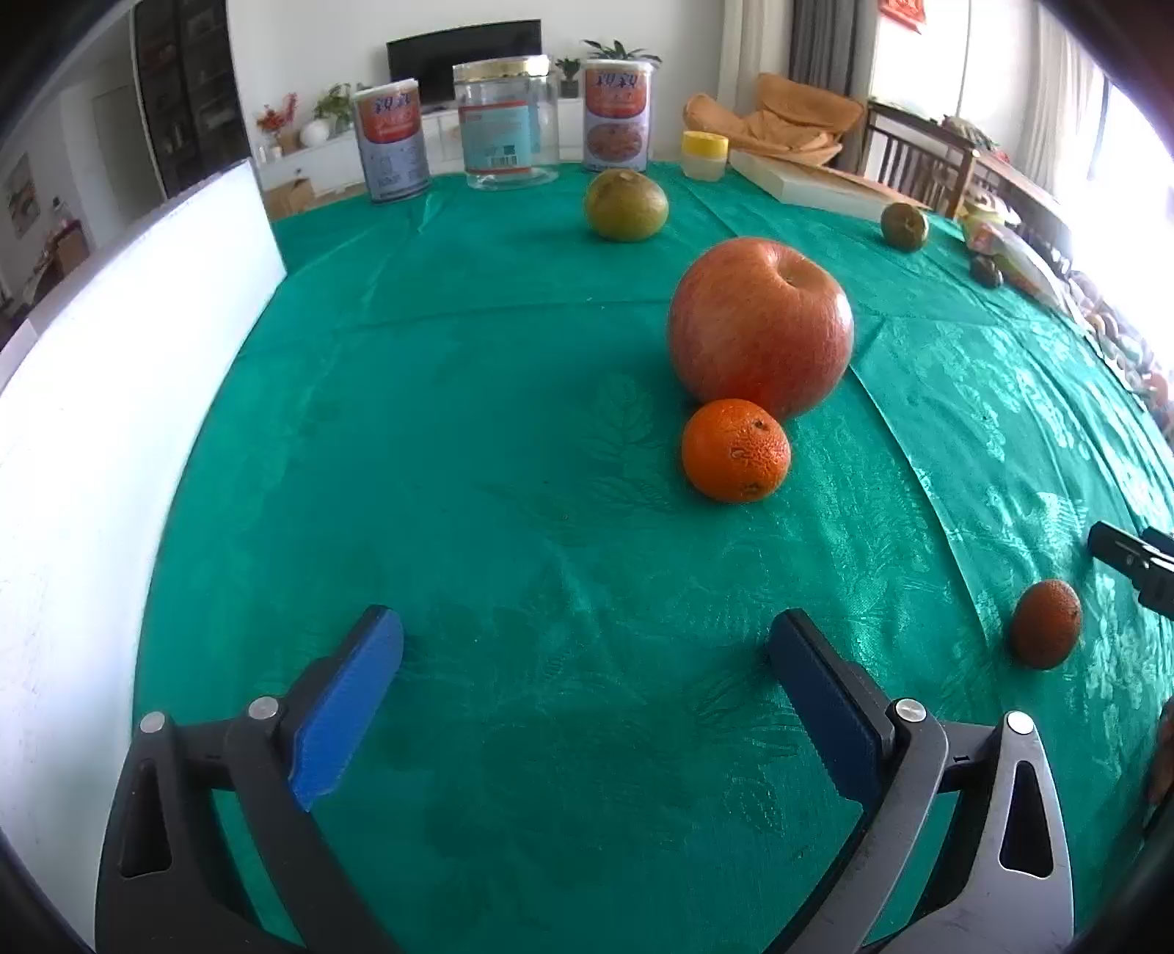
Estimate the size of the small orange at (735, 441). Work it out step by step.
Physical size ≈ 3.1 cm
Edge pixels: (735, 398), (735, 502)
Size in pixels = 502 - 398 = 104 px
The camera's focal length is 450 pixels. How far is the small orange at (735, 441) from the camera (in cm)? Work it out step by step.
Distance = focal length · physical size / size in pixels = 450 · 3.1 / 104 = 13.4 cm
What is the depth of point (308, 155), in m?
1.757
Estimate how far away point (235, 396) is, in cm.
17.6
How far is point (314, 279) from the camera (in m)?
0.245
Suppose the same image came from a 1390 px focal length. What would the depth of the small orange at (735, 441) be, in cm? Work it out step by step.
Distance = focal length · physical size / size in pixels = 1390 · 3.1 / 104 = 41.4 cm
